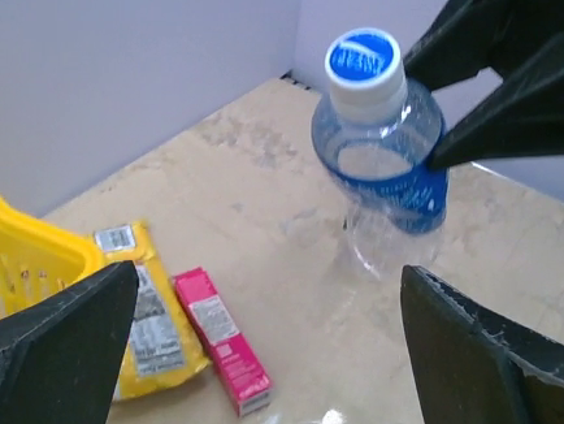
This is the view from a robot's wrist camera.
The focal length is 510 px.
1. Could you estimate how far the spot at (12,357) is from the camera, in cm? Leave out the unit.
9.0
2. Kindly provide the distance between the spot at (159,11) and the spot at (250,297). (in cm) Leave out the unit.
39.1
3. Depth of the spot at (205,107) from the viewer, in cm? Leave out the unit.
84.6
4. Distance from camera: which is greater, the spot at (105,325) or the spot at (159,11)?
spot at (159,11)
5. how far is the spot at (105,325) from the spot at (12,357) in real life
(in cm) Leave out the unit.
4.0
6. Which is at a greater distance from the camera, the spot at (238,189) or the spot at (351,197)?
spot at (238,189)
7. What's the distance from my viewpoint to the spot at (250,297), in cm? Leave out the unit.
59.7
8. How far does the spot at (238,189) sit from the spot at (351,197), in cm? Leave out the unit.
49.6
